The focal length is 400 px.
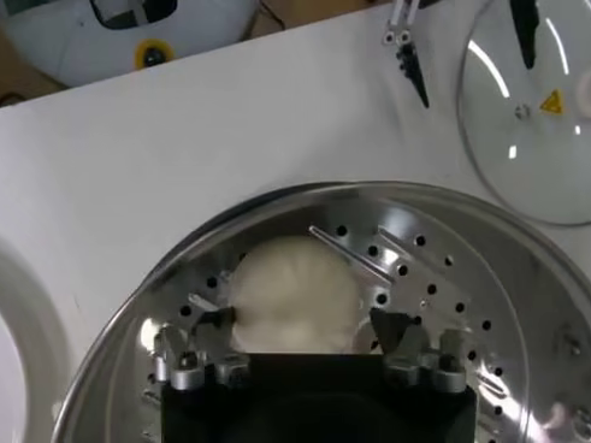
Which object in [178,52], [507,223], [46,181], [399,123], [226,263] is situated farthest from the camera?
[178,52]

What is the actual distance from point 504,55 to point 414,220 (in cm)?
29.2

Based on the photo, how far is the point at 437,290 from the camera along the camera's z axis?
267 millimetres

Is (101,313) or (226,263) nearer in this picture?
(226,263)

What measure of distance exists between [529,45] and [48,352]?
54.6cm

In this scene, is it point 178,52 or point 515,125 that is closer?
point 515,125

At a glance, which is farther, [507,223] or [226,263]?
[226,263]

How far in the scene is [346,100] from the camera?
0.400 m

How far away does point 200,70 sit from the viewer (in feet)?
1.220

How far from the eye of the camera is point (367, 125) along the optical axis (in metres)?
0.406

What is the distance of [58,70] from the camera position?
798 mm

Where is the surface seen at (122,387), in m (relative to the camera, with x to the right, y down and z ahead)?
(-0.100, 0.095, 0.222)

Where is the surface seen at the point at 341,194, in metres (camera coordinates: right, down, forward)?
(0.021, -0.013, 0.184)

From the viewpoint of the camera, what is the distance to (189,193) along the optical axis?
376mm

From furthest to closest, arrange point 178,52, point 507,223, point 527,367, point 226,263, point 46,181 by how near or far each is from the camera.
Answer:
point 178,52 → point 46,181 → point 527,367 → point 226,263 → point 507,223

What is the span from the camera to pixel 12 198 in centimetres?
34.5

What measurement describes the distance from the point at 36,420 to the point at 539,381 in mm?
420

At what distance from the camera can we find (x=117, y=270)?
36.7 cm

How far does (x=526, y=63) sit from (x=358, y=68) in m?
0.169

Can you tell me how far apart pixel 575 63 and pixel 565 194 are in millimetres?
146

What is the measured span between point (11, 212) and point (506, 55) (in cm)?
52.2

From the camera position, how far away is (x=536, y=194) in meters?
0.448

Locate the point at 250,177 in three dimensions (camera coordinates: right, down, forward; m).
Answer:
(-0.044, -0.043, 0.386)
